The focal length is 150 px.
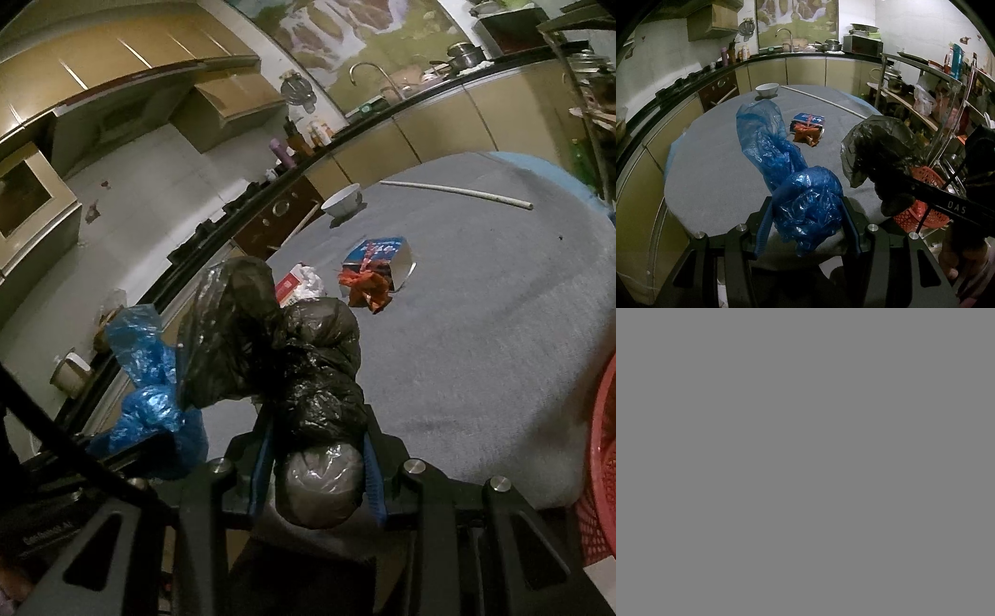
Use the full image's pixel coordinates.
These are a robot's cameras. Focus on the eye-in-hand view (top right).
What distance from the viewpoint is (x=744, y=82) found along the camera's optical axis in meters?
1.300

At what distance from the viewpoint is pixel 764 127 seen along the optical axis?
0.124m

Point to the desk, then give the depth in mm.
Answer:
(715,161), 354 mm

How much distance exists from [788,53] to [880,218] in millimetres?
1710

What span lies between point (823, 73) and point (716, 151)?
146.5 centimetres

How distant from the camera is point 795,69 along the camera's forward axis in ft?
4.408

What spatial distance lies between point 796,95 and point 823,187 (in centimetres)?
66.7

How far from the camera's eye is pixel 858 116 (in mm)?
504

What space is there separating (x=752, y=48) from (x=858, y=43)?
142.2 centimetres

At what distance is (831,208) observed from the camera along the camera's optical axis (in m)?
0.098

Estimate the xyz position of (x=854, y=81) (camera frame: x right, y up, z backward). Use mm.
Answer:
(587, 953, -1453)

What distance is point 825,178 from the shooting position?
112mm

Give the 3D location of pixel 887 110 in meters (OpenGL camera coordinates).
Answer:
(0.810, 0.512, -1.203)

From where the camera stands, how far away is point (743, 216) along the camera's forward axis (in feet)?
0.810

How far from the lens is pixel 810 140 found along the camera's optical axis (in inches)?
14.90

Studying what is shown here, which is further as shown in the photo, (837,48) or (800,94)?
(837,48)

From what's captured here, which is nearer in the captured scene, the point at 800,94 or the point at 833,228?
the point at 833,228

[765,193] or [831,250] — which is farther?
[765,193]
